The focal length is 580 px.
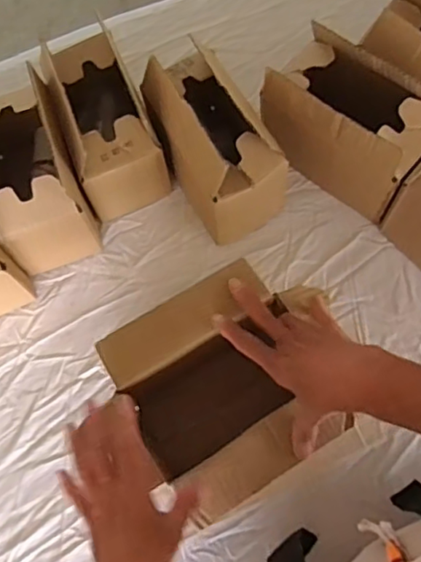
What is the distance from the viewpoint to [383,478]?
2.078 ft

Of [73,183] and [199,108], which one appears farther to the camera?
[199,108]

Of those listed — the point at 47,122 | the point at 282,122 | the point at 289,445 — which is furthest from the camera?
the point at 282,122

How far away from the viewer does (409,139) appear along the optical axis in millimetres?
597

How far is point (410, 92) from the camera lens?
599mm

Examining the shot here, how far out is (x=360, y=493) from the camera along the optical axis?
627 millimetres

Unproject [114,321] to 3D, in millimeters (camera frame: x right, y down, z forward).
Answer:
(-113, 46, 690)

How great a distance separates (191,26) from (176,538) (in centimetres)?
68.9

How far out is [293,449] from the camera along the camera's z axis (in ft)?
1.730

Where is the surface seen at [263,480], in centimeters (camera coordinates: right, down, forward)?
(4.5, 17.3, 52.6)

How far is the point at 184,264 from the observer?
0.714 meters

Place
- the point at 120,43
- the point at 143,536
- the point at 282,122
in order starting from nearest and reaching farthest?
the point at 143,536, the point at 282,122, the point at 120,43

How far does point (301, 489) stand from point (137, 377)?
21.2 centimetres

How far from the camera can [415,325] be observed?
0.677m

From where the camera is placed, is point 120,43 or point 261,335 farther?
point 120,43

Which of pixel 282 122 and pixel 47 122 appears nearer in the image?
pixel 47 122

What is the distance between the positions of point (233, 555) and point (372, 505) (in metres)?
0.151

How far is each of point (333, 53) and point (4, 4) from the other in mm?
1582

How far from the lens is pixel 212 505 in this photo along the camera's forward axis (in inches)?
20.31

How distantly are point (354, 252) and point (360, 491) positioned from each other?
0.263 metres

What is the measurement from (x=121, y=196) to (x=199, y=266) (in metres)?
0.128

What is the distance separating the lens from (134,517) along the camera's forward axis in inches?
18.18

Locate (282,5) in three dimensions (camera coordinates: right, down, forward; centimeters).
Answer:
(11.0, -41.6, 85.4)
